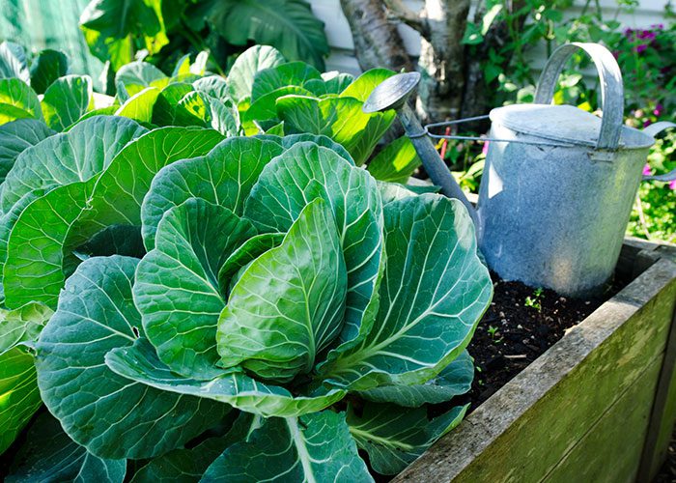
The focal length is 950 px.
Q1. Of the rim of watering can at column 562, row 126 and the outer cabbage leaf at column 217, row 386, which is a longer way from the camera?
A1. The rim of watering can is further away.

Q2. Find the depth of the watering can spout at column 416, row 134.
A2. It's about 1.354 m away.

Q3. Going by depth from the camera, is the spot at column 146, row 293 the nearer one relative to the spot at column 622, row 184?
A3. yep

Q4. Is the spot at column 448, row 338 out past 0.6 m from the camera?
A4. yep

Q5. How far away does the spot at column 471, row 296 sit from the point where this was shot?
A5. It's roughly 0.997 m from the lens.

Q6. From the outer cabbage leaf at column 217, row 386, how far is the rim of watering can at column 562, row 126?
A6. 0.724 m

